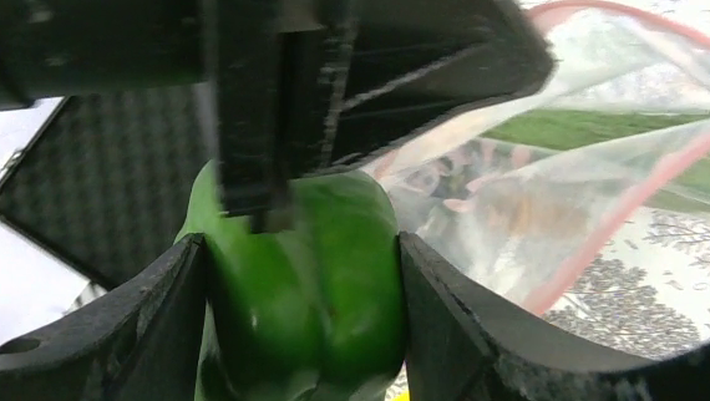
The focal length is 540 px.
> Depth order question: does the green toy pepper at x=308, y=338 come after point x=451, y=110 going away from the camera? Write 1 for yes and 0 for no.
0
> What is the depth value of point x=216, y=143? (Unit: cm)
approx. 9.5 centimeters
> which of point x=79, y=316 and point x=568, y=321 does the camera see from farther away
point x=568, y=321
> Of point x=640, y=242 and point x=233, y=105, which has the smaller depth?
point x=233, y=105
